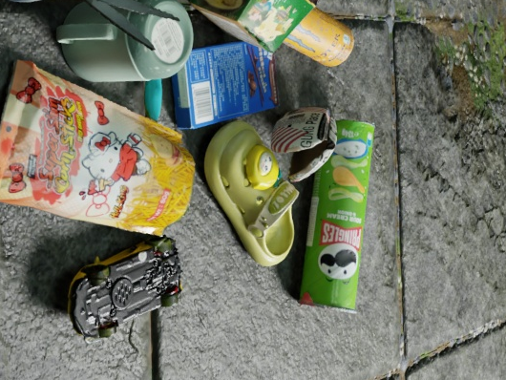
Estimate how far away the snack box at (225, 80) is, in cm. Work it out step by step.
Opposite edges: (172, 86), (276, 87)
True size parallel to the image plane ≈ 11.7 cm
Apparent size = √((276 - 172)² + (87 - 86)²) = 104 px
Focal length ≈ 880 px
Distance = focal length × true size / apparent size = 880 × 11.7 / 104 = 99.0 cm
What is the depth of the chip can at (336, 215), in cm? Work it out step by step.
Opposite edges: (348, 119), (326, 306)
True size parallel to the image plane ≈ 23.5 cm
Apparent size = √((348 - 326)² + (306 - 119)²) = 188 px
Distance = focal length × true size / apparent size = 880 × 23.5 / 188 = 110.0 cm
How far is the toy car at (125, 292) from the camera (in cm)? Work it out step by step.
Opposite edges: (69, 312), (182, 269)
True size parallel to the image plane ≈ 11.8 cm
Apparent size = √((182 - 69)² + (312 - 269)²) = 121 px
Distance = focal length × true size / apparent size = 880 × 11.8 / 121 = 85.8 cm
